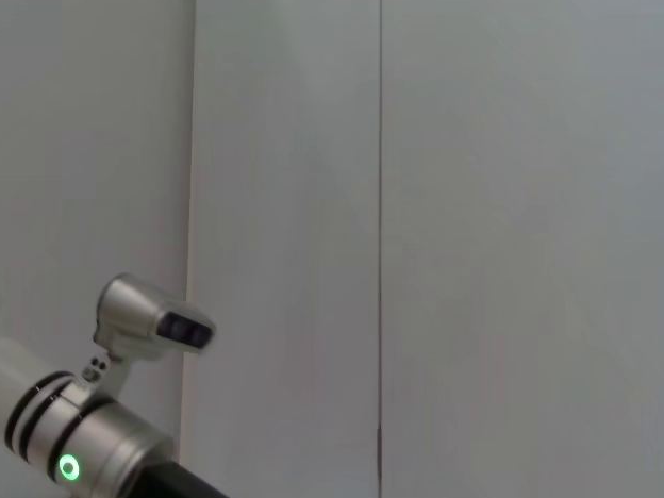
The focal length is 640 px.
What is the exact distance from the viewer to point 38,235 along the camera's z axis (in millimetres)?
812

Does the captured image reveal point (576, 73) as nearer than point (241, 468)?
Yes

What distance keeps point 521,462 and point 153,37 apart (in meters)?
0.72

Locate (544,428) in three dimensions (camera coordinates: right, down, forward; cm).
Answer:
(19.2, 16.2, 58.4)

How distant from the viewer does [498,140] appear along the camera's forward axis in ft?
2.06

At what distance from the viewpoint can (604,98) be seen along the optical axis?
0.57 metres

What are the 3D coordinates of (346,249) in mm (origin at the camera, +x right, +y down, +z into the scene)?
(17, 1, 747)

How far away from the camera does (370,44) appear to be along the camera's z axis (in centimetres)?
74.8

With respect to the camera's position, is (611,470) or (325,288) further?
(325,288)

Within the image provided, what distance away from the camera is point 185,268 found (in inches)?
37.57

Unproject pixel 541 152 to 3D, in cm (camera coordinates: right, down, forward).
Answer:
(19.5, -9.0, 60.2)

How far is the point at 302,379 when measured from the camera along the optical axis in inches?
30.59

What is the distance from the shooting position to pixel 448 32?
0.67m

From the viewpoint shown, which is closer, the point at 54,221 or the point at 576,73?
the point at 576,73

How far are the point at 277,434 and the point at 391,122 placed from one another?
1.324 ft

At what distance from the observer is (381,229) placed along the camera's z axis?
0.71 meters

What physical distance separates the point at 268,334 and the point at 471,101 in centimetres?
38.4

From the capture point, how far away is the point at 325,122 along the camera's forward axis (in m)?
0.79

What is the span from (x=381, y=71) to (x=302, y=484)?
487 millimetres

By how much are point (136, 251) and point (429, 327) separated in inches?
17.70

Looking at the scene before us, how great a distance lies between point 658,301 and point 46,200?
0.69 m
